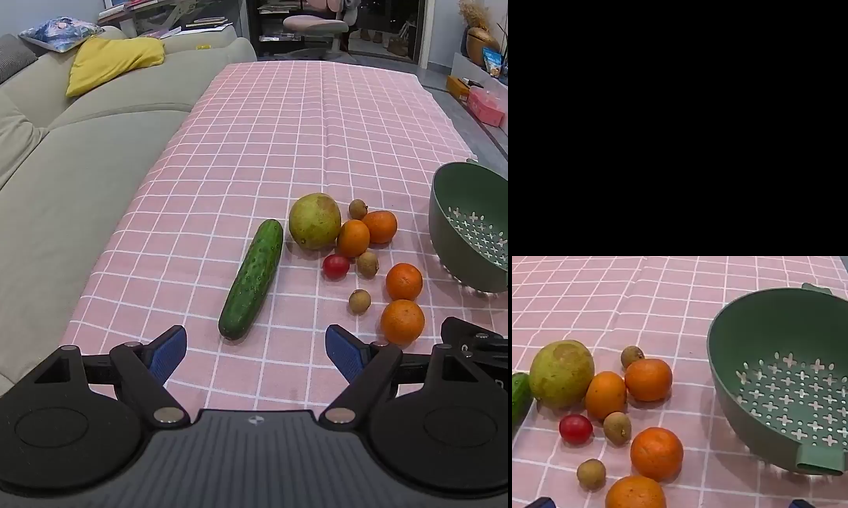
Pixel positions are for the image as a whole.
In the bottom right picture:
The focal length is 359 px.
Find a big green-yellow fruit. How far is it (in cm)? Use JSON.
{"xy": [561, 374], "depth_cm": 31.1}
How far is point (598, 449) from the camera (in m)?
0.322
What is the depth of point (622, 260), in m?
0.539
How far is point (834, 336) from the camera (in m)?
0.349
